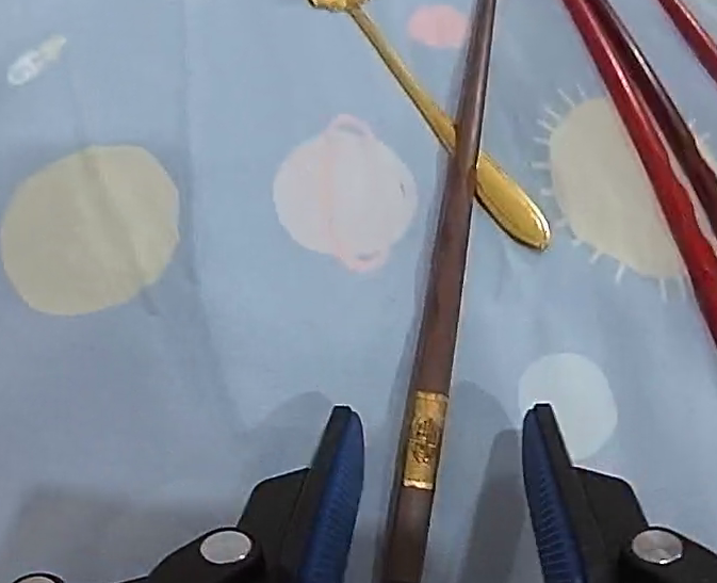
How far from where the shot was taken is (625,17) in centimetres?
19.9

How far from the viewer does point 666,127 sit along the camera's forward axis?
0.177 m

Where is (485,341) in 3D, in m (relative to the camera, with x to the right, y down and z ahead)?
(0.028, 0.011, 0.145)

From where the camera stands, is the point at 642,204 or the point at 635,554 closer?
the point at 635,554

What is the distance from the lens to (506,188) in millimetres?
160

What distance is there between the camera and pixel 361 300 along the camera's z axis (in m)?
0.147

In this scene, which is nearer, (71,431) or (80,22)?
(71,431)

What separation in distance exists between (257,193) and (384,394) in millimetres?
57

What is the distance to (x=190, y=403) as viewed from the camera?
5.23 inches

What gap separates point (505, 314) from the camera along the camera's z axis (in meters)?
0.148

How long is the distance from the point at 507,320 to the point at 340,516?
2.67 inches

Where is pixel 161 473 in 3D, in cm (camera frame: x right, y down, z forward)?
(-4.0, 3.7, 12.5)

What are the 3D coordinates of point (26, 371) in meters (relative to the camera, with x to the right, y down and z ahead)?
(-0.074, 0.018, 0.131)

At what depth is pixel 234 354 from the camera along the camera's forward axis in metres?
0.139

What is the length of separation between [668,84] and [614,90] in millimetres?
24

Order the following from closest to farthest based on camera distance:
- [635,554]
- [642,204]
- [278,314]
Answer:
[635,554], [278,314], [642,204]

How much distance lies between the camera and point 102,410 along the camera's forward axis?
0.130m

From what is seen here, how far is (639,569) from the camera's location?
72mm

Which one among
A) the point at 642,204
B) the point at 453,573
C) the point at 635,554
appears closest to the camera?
the point at 635,554

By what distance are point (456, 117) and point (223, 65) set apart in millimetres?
67

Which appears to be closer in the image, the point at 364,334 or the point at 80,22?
the point at 364,334

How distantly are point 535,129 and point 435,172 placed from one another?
0.111ft

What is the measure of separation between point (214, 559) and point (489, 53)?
15.9cm
